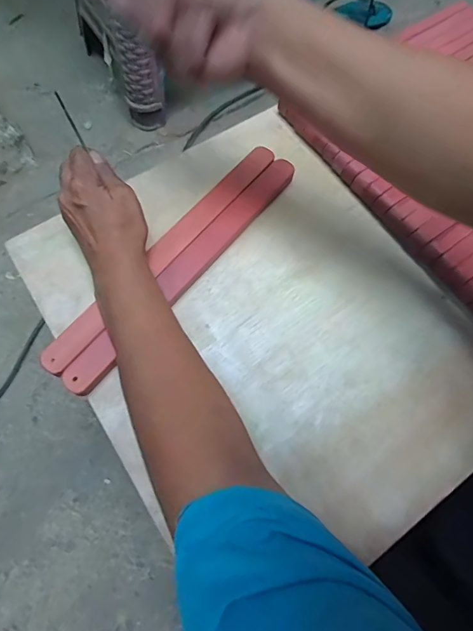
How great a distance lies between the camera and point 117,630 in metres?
0.562

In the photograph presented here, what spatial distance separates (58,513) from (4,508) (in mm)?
81

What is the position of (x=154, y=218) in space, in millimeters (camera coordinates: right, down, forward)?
(-86, -102, 412)

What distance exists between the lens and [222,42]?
0.860 feet

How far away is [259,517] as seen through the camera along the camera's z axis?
0.202m

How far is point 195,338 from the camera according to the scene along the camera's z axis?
1.209 ft

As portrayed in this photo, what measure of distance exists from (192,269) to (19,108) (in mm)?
786

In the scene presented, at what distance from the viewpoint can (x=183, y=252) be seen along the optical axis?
1.251 feet

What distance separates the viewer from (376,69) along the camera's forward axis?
24.5 centimetres

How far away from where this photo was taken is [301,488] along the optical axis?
32.9cm

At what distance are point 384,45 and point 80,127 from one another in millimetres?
784

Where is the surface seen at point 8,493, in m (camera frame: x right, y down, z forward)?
(-0.340, 0.263, 0.603)

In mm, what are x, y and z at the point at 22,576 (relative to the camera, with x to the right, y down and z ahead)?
(-297, 358, 569)

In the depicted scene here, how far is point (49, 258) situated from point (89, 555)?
45.0 cm

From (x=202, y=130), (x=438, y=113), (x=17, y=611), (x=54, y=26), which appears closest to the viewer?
(x=438, y=113)

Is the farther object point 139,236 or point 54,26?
point 54,26

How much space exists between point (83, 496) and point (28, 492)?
0.259ft

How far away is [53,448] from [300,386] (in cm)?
45.2

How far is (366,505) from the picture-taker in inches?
12.99

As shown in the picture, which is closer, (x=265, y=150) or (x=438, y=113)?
(x=438, y=113)

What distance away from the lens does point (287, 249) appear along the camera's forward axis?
1.312 ft

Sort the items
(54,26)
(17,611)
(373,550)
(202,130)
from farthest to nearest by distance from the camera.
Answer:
1. (54,26)
2. (202,130)
3. (17,611)
4. (373,550)

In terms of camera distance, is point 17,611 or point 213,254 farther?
point 17,611
